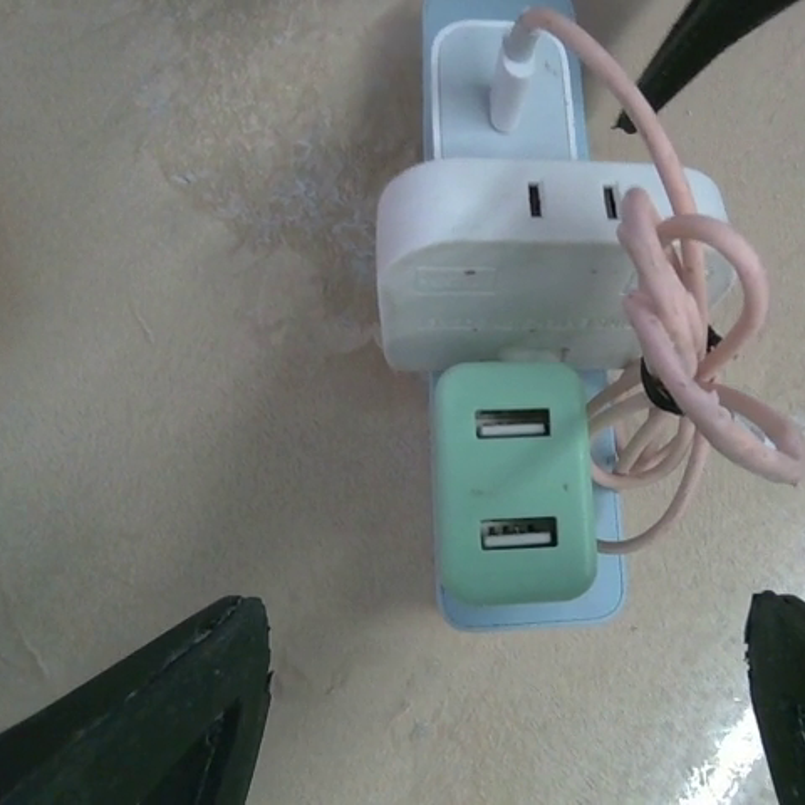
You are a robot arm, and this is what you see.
Roughly how long would you say the mint-green USB charger plug is (inches)? Use a full sentence. -> Measured end to end, the mint-green USB charger plug is approximately 1.5 inches.
2.4 inches wide hole, the mint-green USB charger plug pass or not
Return a boolean. -> true
What distance separates the mint-green USB charger plug from the camera (inches)? Use a full sentence. -> Measured from the camera, the mint-green USB charger plug is 4.2 inches away.
How far does the camera sit from the white adapter near (502, 259) (inches)? Use a full sentence. -> The estimated depth of the white adapter near (502, 259) from the camera is 4.2 inches.
